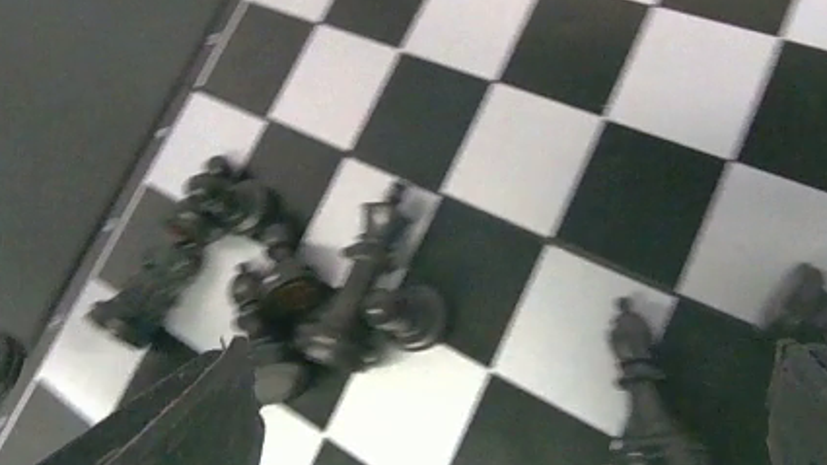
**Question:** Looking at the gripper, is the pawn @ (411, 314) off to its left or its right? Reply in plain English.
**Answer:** Horizontally, the pawn @ (411, 314) is offset from the gripper to the left.

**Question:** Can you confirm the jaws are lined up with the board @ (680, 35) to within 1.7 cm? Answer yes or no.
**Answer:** no

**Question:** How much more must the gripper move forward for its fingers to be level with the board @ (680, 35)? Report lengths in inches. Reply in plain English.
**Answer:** Counting only the direction the gripper points, the board @ (680, 35) is ahead of the jaw tips by 4 in.

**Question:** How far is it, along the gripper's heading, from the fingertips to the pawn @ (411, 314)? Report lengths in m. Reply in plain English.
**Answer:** Measured along the approach axis, the fingertips are short of the pawn @ (411, 314) by 0.07 m.

